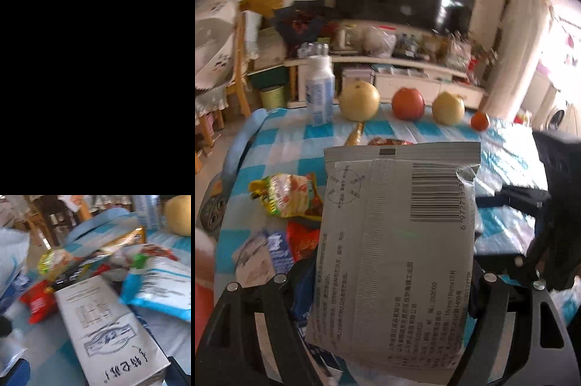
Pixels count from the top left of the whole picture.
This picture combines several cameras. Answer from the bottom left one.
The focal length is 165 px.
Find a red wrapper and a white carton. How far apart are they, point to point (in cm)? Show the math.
Red wrapper: at (37, 302), depth ≈ 19.7 cm
White carton: at (110, 334), depth ≈ 11.9 cm
Gap across the image ≈ 8.9 cm
Depth gap = 19.7 - 11.9 = 7.8 cm
Straight-line distance = √(gap across the image² + depth gap²) = √(8.9² + 7.8²) = 11.8 cm
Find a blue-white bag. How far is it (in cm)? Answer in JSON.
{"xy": [176, 297], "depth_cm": 11.1}
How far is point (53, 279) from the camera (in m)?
0.23
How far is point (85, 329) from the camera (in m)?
0.13
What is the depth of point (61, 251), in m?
0.25
